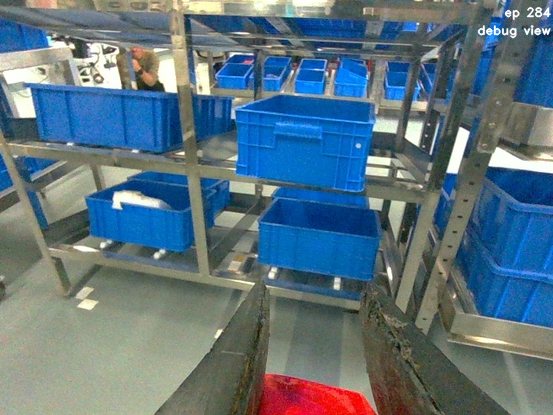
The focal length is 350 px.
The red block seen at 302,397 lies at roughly 87 millimeters from the camera.
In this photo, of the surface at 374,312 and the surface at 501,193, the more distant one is the surface at 501,193.
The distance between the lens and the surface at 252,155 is 825 millimeters.
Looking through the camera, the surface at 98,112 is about 1045 millimeters away.
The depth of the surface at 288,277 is 1295 millimeters.
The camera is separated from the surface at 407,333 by 76 millimeters.
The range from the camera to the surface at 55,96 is 1059 millimeters.
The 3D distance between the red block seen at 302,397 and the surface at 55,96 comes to 1263 millimeters.
